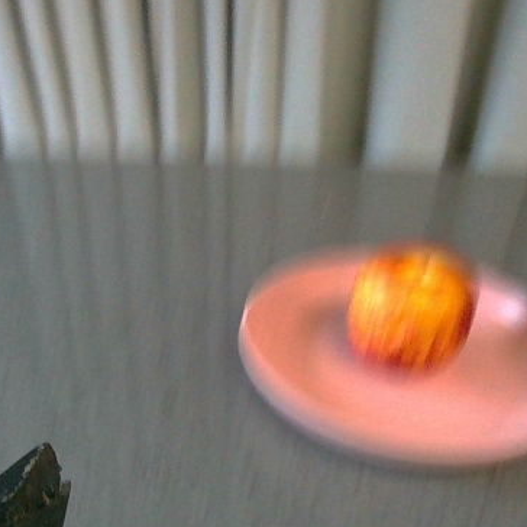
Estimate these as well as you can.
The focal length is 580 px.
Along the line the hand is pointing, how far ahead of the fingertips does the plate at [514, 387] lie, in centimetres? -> 19.0 cm ahead.
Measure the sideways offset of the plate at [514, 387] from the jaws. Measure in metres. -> Roughly 0.149 m right.
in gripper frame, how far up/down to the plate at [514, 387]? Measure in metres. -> Shift 0.123 m down.
